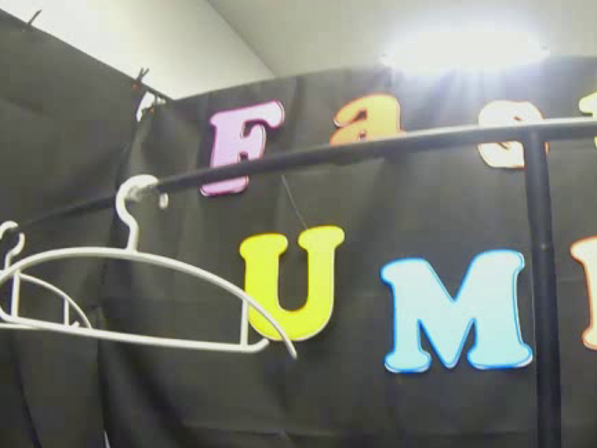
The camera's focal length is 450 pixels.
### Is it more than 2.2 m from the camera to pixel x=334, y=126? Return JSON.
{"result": false}

